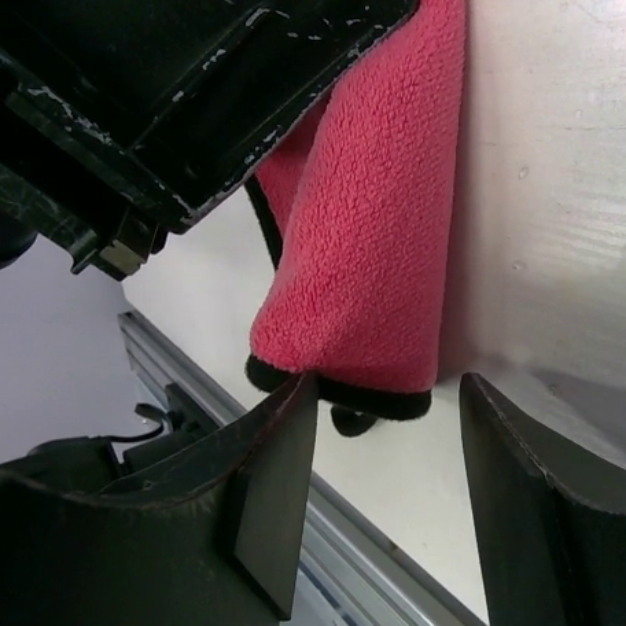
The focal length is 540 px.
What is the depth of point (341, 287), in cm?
14.4
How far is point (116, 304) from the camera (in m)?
0.655
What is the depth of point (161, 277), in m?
0.469
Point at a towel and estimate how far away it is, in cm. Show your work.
Location: (375, 258)
Edge pixels: (335, 403), (367, 53)
Span in the image = √((367 - 335)² + (403 - 53)²) = 351 px
Actual span ≈ 9.6 cm
Distance = focal length × actual span / span in the image = 540 × 9.6 / 351 = 14.8 cm
